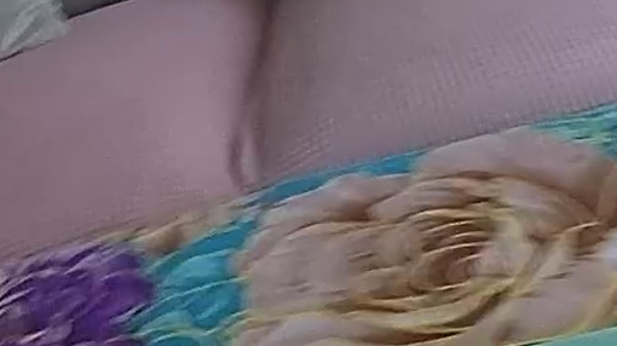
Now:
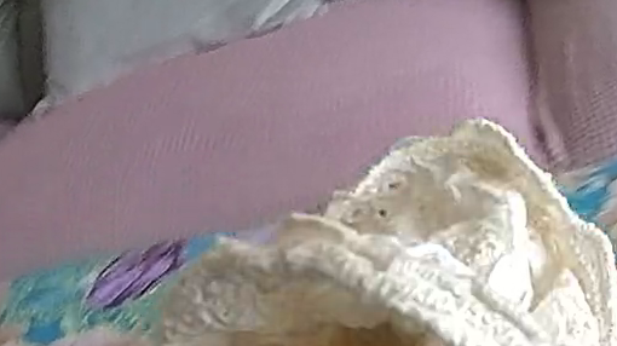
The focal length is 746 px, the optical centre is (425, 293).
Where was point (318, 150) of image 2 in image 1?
[19, 191]
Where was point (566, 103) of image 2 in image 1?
[267, 114]
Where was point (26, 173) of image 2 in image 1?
out of view
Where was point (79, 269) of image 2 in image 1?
out of view
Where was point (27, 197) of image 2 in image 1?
out of view
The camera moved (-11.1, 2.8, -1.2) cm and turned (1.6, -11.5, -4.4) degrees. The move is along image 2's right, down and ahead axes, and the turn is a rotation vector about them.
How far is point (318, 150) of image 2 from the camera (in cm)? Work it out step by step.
Match in image 1: (19, 191)
Lens distortion: too large to triangulate
Depth by eye ≈ 55.8 cm
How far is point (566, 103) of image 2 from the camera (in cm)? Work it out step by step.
Match in image 1: (267, 114)
Lens distortion: too large to triangulate
Depth by eye ≈ 57.0 cm
